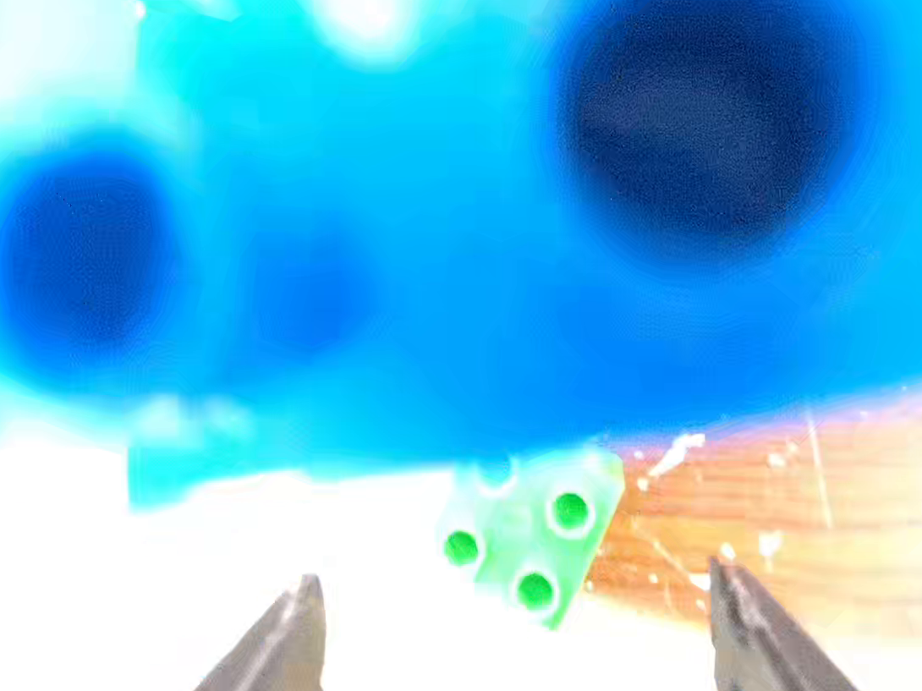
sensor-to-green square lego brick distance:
11.0 centimetres
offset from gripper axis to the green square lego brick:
0.4 centimetres right and 0.1 centimetres up
